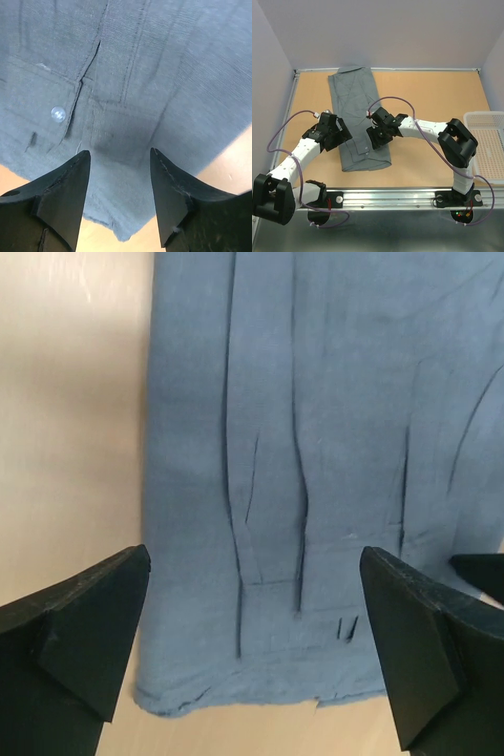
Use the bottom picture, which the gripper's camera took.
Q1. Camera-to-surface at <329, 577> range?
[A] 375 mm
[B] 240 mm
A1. B

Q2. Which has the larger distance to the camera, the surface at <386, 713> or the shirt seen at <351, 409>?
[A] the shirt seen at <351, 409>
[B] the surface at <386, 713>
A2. B

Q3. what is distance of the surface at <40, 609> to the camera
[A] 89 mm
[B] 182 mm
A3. A

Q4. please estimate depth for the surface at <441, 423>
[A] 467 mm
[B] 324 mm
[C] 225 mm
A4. C

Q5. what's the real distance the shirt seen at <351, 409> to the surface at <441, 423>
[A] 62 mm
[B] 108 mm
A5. A

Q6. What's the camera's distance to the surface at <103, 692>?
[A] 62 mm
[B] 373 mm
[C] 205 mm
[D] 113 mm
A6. D

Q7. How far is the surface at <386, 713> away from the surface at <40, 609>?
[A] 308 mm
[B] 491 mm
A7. A

